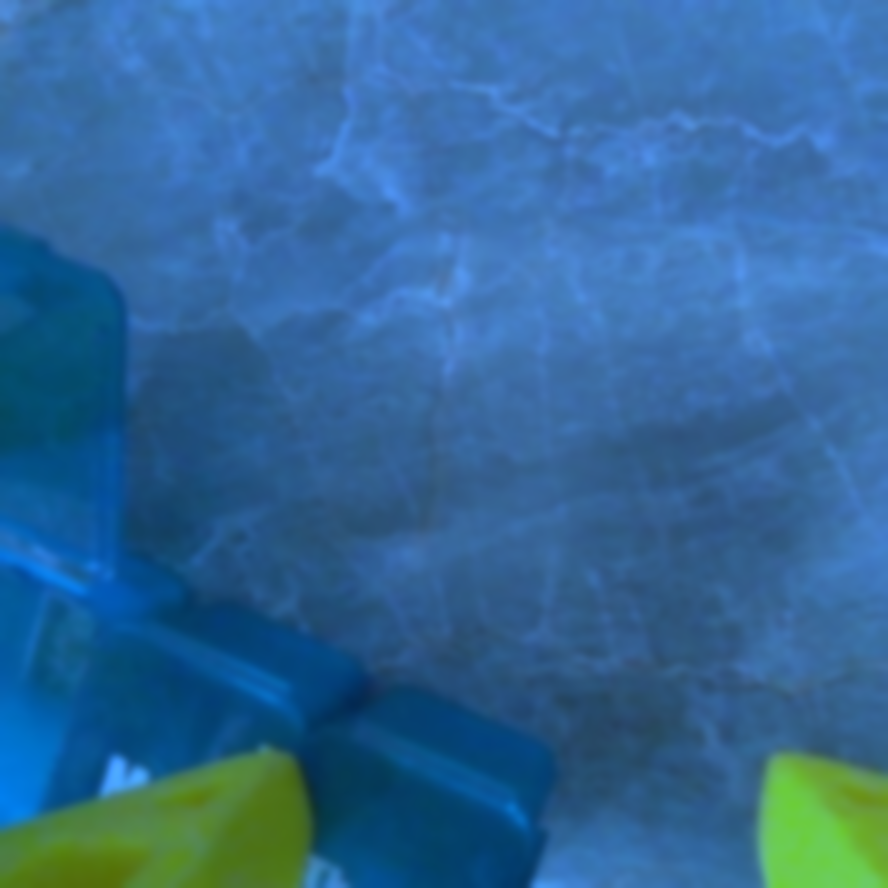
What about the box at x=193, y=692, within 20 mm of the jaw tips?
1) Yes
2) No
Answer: 2
